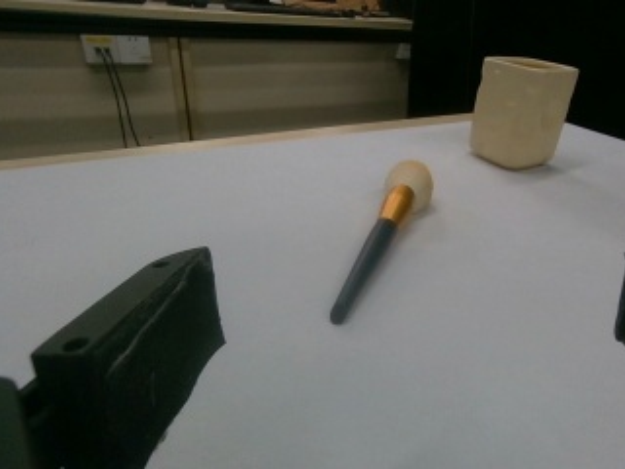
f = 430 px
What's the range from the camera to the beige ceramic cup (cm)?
Approx. 43.4 cm

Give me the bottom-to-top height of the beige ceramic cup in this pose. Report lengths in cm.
Approx. 10.8 cm

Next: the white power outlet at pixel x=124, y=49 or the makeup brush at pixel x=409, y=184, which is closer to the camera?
The makeup brush

